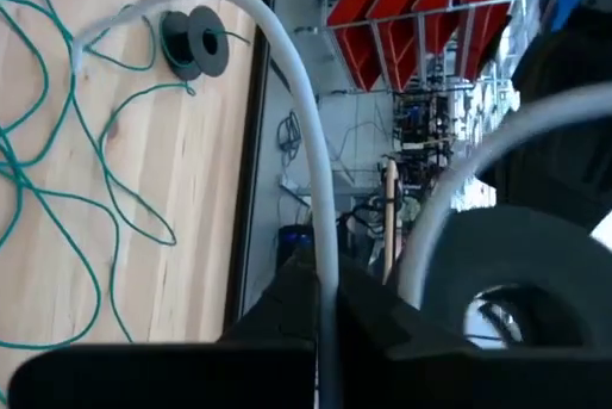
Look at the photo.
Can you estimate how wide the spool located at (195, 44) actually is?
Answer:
~0.066 metres
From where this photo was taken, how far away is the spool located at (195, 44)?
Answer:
~0.365 metres
